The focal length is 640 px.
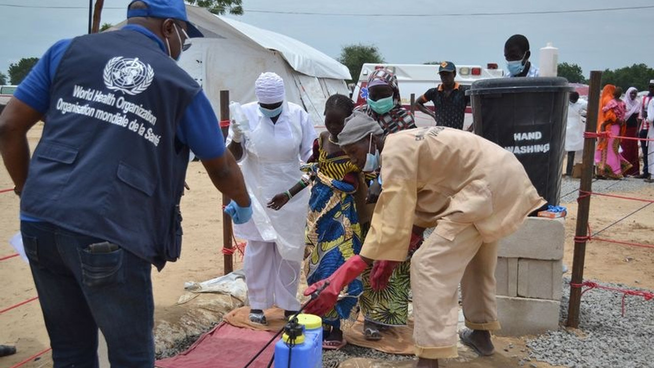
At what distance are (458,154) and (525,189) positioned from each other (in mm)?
394

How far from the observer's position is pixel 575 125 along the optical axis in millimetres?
13352

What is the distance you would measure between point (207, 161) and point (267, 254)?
2318mm

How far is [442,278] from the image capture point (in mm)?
3102

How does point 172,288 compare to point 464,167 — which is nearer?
point 464,167

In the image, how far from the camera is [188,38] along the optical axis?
2.51 metres

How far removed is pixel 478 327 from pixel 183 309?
2.11 meters

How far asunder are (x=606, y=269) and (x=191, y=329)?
13.9ft

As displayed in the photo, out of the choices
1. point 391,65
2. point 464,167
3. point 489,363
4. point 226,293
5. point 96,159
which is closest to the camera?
point 96,159

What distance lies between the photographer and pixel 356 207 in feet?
13.6

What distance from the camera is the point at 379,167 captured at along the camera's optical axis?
12.3ft

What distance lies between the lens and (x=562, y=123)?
412 centimetres

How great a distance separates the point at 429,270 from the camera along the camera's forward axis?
10.1 feet

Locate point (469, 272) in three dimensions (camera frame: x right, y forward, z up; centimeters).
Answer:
(84, 373, -52)

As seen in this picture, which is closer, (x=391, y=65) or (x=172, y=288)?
(x=172, y=288)

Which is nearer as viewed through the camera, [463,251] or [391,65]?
[463,251]

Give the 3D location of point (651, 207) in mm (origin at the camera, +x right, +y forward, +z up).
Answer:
(4940, 9664, -354)

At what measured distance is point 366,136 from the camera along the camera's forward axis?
3.50 metres

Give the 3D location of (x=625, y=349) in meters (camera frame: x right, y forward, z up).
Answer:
(1.86, 3.95, -1.03)

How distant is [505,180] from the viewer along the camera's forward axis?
3104 mm

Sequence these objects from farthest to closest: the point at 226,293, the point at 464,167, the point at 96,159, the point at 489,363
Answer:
the point at 226,293
the point at 489,363
the point at 464,167
the point at 96,159

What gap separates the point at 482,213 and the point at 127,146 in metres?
1.77

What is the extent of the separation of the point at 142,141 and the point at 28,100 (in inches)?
17.6
